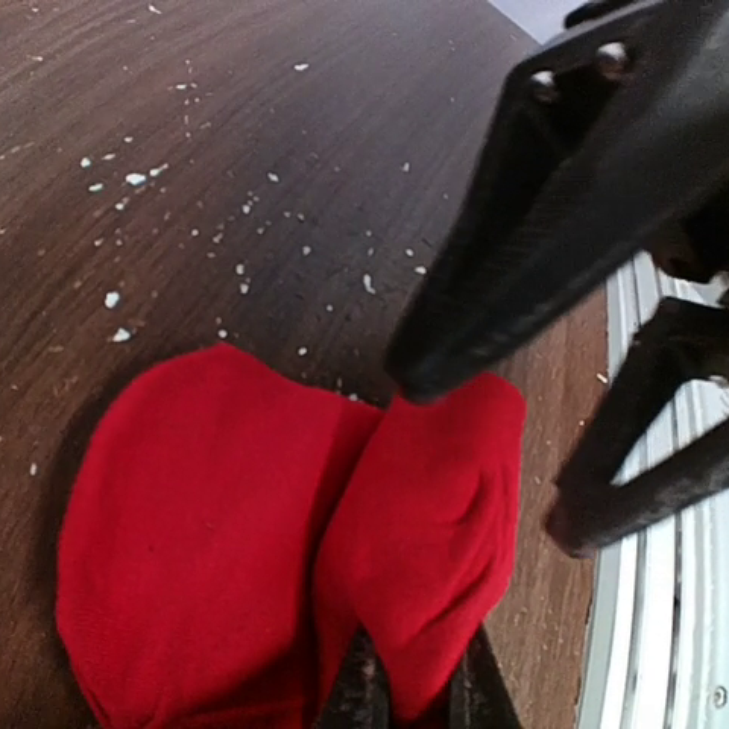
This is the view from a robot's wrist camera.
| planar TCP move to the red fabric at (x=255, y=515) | Left 0.03 m, up 0.02 m |
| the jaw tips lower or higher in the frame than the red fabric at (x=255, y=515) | Lower |
